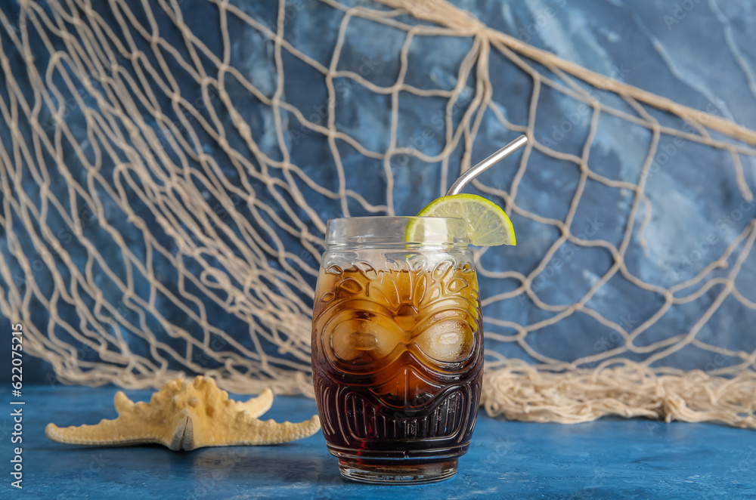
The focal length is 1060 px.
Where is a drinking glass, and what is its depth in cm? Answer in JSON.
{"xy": [396, 346], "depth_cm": 49.3}
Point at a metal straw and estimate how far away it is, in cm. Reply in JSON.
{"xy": [486, 165], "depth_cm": 53.0}
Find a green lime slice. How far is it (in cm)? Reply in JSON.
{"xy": [475, 218], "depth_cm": 53.5}
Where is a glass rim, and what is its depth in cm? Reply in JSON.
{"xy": [397, 230], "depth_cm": 50.0}
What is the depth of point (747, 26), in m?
0.772
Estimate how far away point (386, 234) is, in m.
0.500
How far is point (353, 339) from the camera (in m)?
0.497
